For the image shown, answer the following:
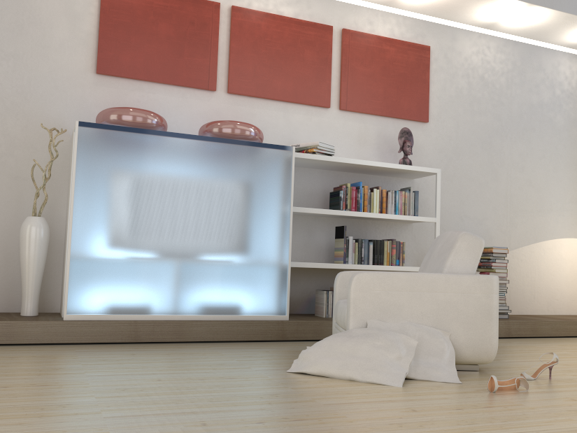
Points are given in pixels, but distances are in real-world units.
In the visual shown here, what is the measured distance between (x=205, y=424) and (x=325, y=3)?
4.71 meters

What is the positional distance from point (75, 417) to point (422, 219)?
4.02 m

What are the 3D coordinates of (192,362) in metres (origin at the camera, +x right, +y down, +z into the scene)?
(-0.57, 0.86, 3.67)

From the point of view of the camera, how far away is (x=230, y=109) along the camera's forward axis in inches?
219

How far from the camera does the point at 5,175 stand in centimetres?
484

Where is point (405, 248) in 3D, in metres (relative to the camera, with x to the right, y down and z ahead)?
(1.17, 0.32, 6.15)

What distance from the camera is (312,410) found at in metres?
2.52

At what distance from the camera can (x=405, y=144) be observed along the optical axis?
5880 millimetres

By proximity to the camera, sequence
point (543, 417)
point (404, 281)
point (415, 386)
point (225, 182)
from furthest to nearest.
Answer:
1. point (225, 182)
2. point (404, 281)
3. point (415, 386)
4. point (543, 417)

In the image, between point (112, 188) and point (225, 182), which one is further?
point (225, 182)

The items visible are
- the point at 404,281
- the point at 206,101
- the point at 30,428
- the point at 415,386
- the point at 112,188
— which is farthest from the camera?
the point at 206,101

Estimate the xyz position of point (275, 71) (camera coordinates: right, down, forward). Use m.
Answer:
(-0.12, -1.32, 5.70)

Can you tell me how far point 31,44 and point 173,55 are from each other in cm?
112

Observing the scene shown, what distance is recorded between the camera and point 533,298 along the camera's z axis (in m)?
6.72

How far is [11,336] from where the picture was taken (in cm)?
414

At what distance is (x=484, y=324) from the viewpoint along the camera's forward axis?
11.8ft

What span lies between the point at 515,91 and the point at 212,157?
380 centimetres

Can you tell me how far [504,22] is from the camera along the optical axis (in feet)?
21.3

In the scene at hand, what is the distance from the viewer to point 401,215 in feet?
18.4

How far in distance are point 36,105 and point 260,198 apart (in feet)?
6.30

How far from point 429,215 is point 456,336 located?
282cm

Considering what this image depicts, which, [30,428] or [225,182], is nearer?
[30,428]

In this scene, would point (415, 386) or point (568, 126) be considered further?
point (568, 126)
